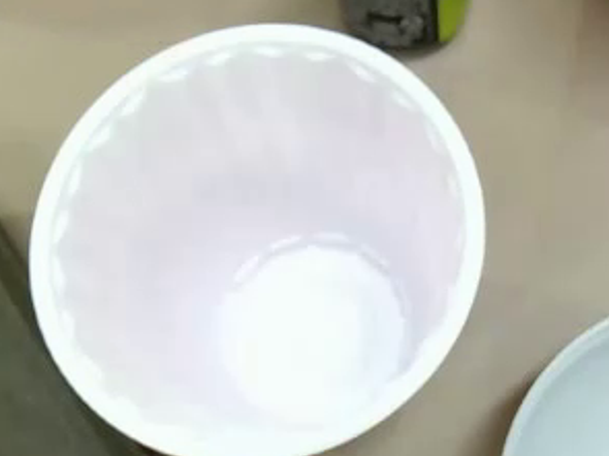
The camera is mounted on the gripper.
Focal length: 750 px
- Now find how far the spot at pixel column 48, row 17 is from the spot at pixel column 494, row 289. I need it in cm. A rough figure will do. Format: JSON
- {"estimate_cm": 21}
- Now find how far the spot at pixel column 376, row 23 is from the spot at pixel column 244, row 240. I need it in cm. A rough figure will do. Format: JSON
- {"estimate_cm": 10}
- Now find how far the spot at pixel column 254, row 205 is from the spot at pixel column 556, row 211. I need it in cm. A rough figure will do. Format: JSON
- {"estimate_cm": 11}
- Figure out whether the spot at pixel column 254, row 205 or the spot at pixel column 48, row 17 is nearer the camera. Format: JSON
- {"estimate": "spot at pixel column 254, row 205"}
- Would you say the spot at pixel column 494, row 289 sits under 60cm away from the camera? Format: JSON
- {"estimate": true}
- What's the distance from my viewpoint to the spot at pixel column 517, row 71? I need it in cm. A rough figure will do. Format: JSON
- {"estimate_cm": 28}
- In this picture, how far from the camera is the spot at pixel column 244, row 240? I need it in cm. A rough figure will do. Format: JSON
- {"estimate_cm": 26}
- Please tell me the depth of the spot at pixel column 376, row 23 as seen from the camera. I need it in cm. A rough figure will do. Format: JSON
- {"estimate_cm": 28}
